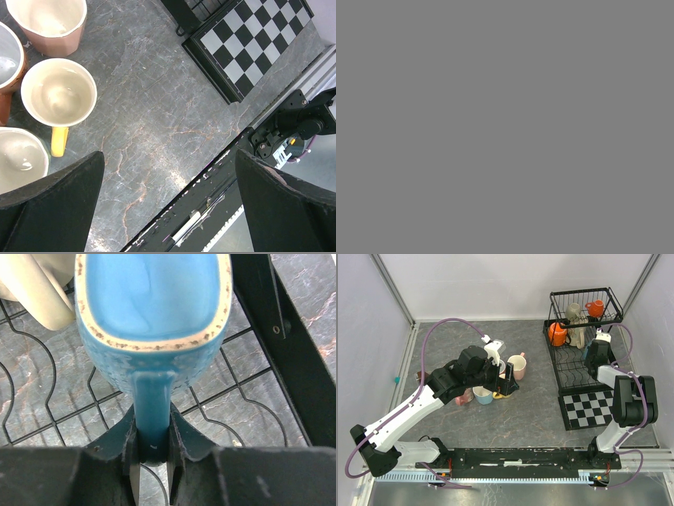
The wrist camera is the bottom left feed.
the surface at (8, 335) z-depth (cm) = 19
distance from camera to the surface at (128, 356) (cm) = 8
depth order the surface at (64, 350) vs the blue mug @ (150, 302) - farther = surface at (64, 350)
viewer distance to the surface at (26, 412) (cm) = 19
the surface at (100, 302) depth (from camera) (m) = 0.08
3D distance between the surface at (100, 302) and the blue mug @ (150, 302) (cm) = 2
